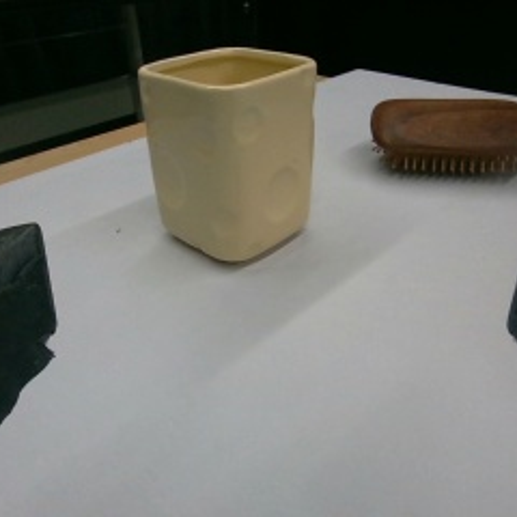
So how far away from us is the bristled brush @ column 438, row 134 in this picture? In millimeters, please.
Estimated at 371 mm.
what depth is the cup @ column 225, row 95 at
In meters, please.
I'd estimate 0.226 m.
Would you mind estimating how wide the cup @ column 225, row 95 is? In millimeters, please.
It measures about 95 mm.
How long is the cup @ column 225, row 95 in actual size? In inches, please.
5.5 in, roughly.
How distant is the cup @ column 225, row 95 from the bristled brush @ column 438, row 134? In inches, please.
About 8.6 in apart.
